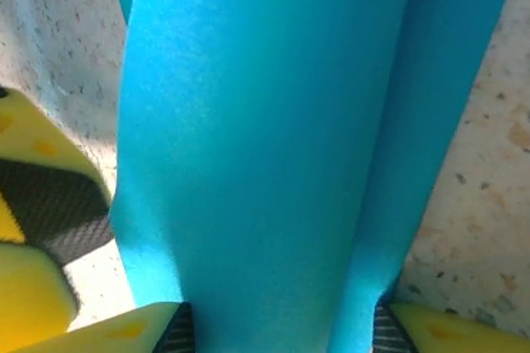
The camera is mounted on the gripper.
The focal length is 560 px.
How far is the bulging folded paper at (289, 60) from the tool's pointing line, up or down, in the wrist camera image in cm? up by 5.0
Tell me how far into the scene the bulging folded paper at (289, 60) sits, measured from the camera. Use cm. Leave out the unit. 6.5
